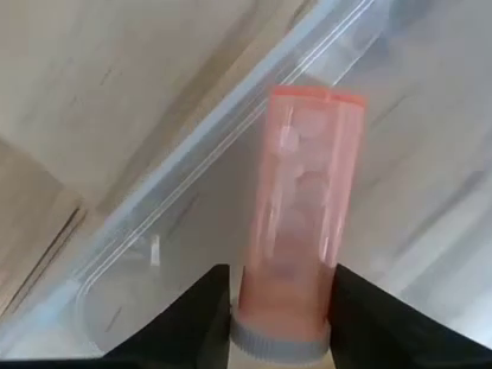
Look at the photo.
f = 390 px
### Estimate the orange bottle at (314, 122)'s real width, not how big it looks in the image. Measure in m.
approx. 0.020 meters

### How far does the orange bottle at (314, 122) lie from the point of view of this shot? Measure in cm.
approx. 8.4 centimeters

